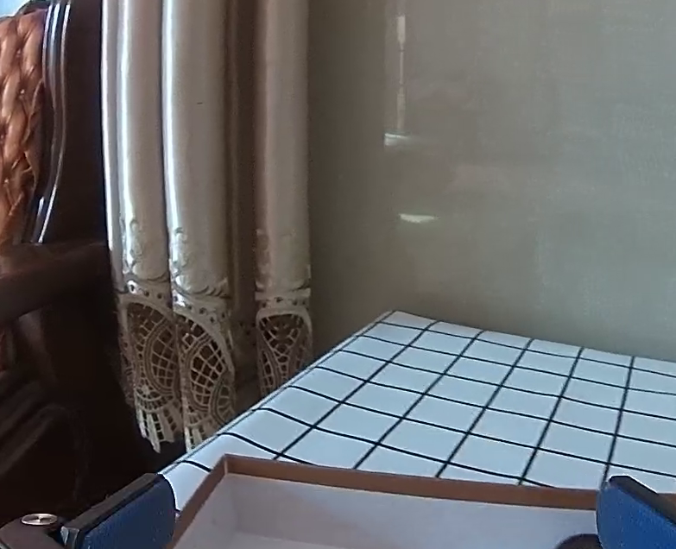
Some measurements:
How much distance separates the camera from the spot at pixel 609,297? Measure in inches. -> 21.9in.
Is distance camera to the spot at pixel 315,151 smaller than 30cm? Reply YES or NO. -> NO.
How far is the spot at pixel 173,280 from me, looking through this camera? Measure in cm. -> 59.7cm.
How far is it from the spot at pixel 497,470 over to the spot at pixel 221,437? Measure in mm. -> 176mm.
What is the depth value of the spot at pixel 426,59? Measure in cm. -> 59.7cm.
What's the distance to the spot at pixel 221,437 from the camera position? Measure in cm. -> 40.3cm.
